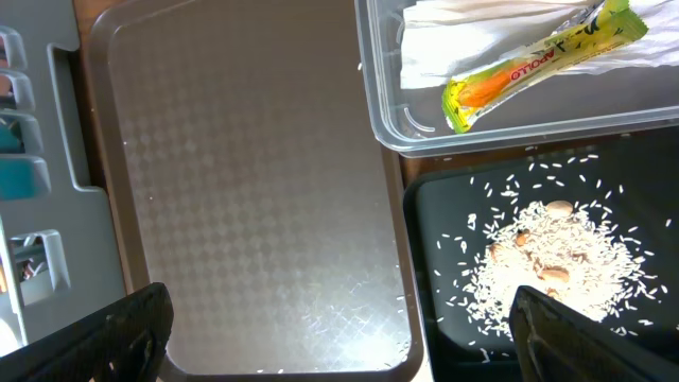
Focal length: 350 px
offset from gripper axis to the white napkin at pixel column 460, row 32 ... 92 millimeters right, 72 millimeters up
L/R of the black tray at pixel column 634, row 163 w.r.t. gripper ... right
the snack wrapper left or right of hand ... right
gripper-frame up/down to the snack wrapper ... 75 millimeters up
